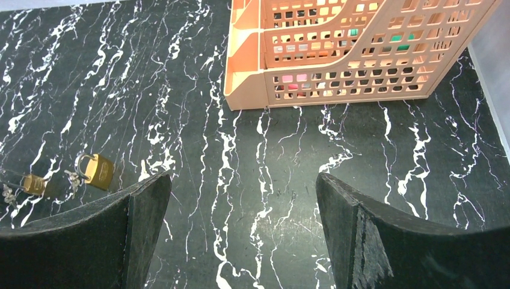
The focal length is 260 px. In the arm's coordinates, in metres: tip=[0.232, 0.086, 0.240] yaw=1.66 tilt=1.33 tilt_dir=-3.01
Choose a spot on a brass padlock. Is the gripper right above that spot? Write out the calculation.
Brass padlock: at (98, 176)
Spot straight below the gripper: (276, 233)
Error right in the image ≈ -0.270 m
Error up in the image ≈ 0.088 m
Image right, in the arm's axes = (cos(yaw), sin(yaw)) = (cos(1.66), sin(1.66)) = (-0.089, 0.996)
Image up, in the arm's axes = (-sin(yaw), cos(yaw)) = (-0.996, -0.089)
Move = error right × image right + error up × image up = -0.270 × (-0.089, 0.996) + 0.088 × (-0.996, -0.089) = (-0.064, -0.277) m
Target = tip + move = (0.232, 0.086) + (-0.064, -0.277) = (0.168, -0.191) m
Distance to move = √((-0.064)² + (-0.277)²) = 0.284 m
Lined up (within 0.02 m)? 0.284 ≥ 0.02, so no
